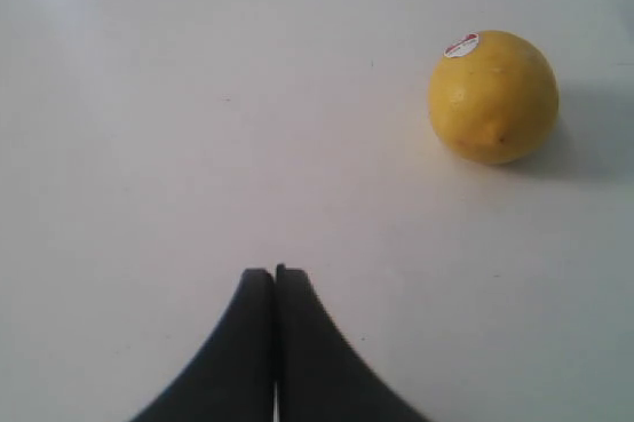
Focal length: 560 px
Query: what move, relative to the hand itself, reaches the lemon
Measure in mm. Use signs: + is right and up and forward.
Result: (+92, +16, +129)
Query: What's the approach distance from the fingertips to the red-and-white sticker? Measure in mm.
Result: 155
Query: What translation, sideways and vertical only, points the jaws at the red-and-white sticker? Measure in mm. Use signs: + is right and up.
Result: (+87, +30)
